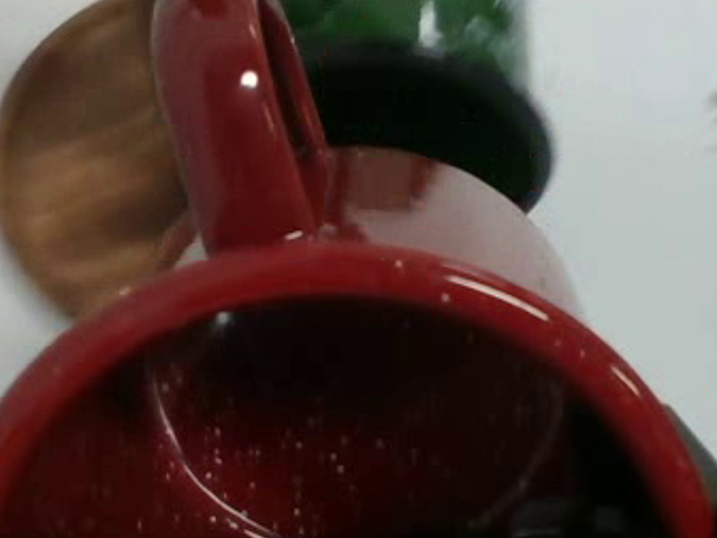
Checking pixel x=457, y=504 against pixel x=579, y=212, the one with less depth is pixel x=457, y=504.
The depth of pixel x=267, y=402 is 21.5 centimeters.
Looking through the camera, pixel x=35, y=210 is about 40.7 centimeters away.
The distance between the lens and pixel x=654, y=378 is 40.2 centimeters.
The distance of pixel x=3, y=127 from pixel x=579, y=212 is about 18.7 centimeters.
